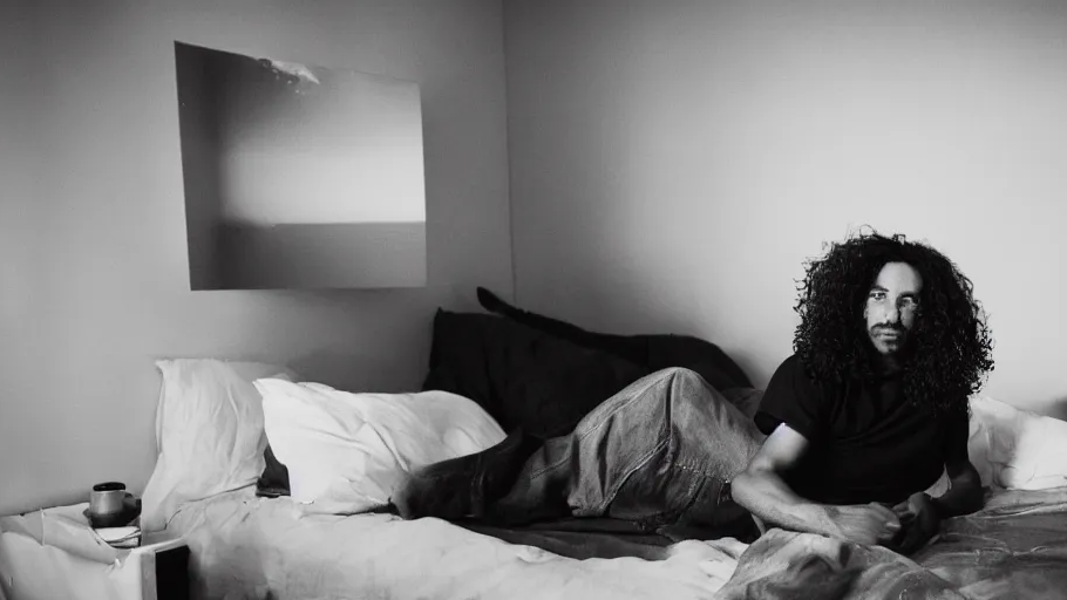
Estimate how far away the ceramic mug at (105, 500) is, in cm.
205.3
